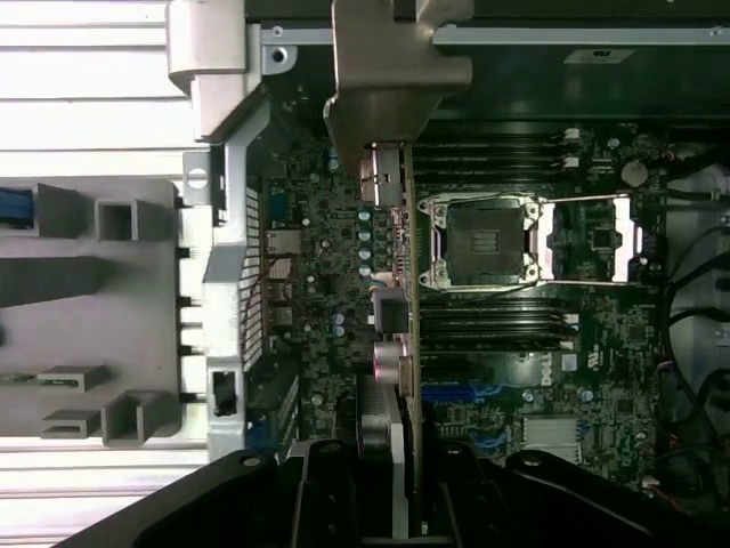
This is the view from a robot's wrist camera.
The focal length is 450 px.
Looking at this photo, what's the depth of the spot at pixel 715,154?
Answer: Approximately 34.8 cm.
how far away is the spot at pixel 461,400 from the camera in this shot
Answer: It's roughly 34.6 cm from the lens.
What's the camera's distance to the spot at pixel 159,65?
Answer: It's 35.1 cm away.
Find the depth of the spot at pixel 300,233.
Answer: Roughly 31.4 cm from the viewpoint.
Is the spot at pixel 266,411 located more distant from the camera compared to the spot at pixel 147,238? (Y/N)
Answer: N
